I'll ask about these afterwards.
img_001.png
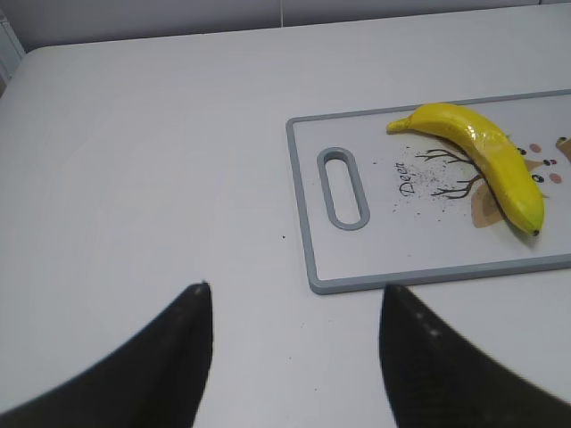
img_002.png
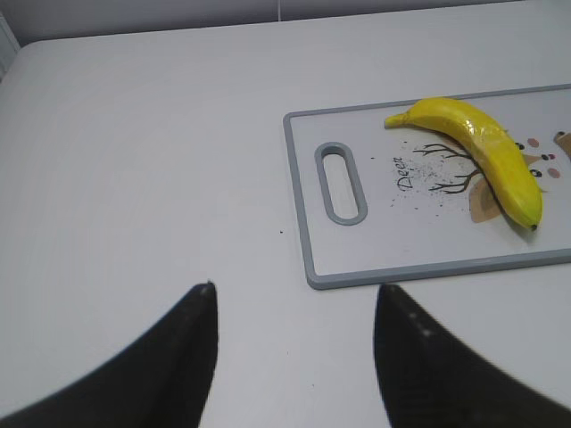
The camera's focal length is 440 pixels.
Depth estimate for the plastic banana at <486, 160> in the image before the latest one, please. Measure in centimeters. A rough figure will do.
43 centimetres.

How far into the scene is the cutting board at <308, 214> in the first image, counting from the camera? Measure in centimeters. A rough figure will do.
43 centimetres.

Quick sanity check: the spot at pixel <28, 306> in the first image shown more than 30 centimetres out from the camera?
Yes.

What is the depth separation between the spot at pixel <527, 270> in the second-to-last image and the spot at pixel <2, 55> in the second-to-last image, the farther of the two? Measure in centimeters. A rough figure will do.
22 centimetres.

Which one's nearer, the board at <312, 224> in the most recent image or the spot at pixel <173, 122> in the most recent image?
The board at <312, 224> in the most recent image.

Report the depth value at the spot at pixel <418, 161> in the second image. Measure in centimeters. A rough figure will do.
46 centimetres.

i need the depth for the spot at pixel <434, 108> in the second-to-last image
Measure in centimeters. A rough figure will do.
48 centimetres.

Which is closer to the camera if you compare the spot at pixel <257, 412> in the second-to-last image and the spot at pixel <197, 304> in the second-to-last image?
The spot at pixel <197, 304> in the second-to-last image.

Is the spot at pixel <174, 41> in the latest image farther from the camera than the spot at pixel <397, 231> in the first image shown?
Yes.

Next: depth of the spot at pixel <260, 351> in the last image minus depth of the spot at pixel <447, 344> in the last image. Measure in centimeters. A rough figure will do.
26 centimetres.

